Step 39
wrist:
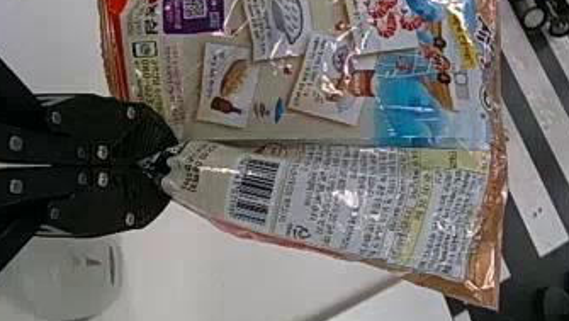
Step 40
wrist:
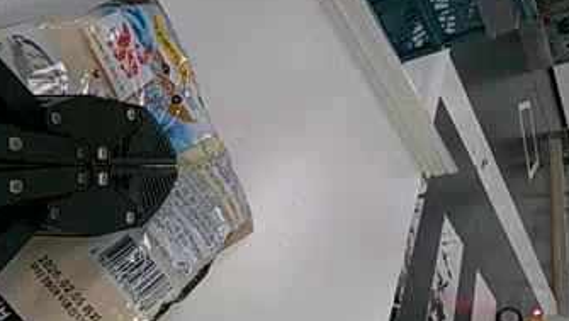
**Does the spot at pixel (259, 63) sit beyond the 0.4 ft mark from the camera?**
yes

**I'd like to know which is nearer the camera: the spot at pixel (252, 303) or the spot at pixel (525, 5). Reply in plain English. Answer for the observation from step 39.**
Should be the spot at pixel (252, 303).

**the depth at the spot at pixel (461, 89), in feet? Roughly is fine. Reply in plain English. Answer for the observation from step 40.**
Its depth is about 11 ft.

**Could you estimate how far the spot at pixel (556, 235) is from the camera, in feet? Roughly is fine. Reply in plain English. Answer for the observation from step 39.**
Depth: 7 ft.

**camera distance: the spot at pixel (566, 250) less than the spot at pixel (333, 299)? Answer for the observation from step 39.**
no

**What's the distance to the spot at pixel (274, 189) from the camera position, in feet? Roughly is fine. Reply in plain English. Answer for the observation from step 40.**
Somewhere near 1 ft.

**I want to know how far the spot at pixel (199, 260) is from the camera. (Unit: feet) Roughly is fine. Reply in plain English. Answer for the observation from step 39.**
It's 1 ft away.

